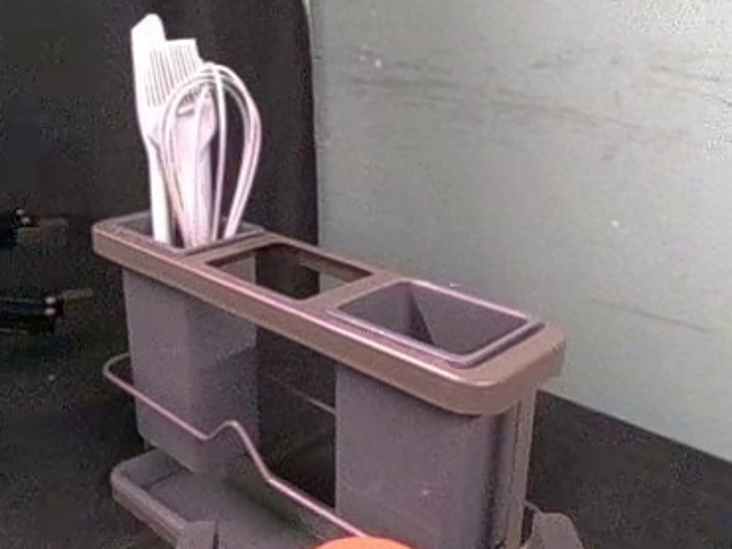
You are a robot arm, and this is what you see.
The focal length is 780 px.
Determine whether the point at (x=427, y=382) or the point at (x=190, y=210) is closer to the camera. Answer: point at (x=427, y=382)
Compute the depth of the point at (x=648, y=441) in camera coordinates. In centimeters, please. Leave out the unit. Answer: 51.4
At what distance from the camera does the point at (x=162, y=352) appear? In centimeters, please. Leave out the unit. Answer: 38.2
Do you think the point at (x=119, y=273) or the point at (x=496, y=212) is closer to the camera? Answer: point at (x=119, y=273)
Estimate how far from the lens the point at (x=6, y=153) is. In centimeters, please. Leave out the unit. Answer: 87.3
Estimate the true distance between the point at (x=427, y=382) and the point at (x=190, y=210). In centimeters, please. Leave out the unit. Answer: 17.2
How long would a straight line from the point at (x=162, y=352) to the point at (x=119, y=273) be? In centimeters, please. Leave out the unit. Answer: 40.0
Measure the point at (x=496, y=212) to the point at (x=648, y=441), straight line. In centimeters, please. Leave out the unit. Answer: 42.6
